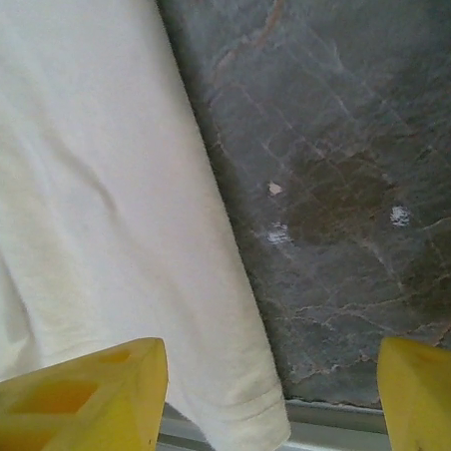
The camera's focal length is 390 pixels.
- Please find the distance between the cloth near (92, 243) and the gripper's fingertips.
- 8.4 cm
